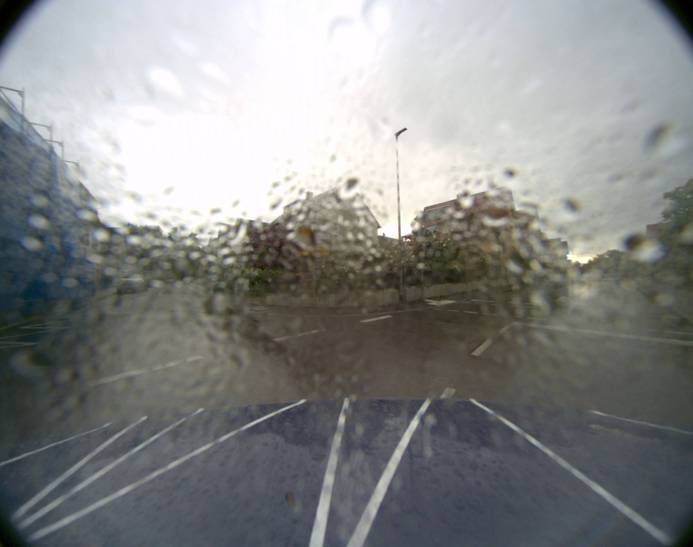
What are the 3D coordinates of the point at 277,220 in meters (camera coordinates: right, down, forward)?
(-8.74, -6.92, 30.33)

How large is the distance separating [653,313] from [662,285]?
451 centimetres

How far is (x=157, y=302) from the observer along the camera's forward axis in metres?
14.5

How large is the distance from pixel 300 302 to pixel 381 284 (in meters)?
3.75

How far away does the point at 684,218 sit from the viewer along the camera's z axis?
27.1 m

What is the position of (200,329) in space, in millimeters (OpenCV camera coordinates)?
(-4602, 1664, 7586)

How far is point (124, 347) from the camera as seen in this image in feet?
18.8

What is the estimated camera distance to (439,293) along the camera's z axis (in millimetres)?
14380

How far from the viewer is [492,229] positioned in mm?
23168

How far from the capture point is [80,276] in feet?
42.6

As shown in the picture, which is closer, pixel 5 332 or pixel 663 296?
pixel 5 332

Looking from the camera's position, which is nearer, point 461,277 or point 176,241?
point 461,277

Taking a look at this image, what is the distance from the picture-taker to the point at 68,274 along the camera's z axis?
11539 mm

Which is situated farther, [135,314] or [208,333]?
[135,314]

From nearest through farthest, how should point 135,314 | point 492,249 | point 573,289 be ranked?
point 135,314, point 492,249, point 573,289

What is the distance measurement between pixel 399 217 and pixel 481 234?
51.6 ft

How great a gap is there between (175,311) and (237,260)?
8172 mm

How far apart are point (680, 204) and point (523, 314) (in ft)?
68.4

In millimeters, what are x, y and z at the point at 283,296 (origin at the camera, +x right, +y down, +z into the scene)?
(-2945, 920, 11100)

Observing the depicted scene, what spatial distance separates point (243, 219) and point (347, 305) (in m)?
33.4

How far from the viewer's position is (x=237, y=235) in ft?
125

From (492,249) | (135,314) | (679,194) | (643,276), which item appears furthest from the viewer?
(643,276)

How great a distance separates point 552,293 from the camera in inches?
1715
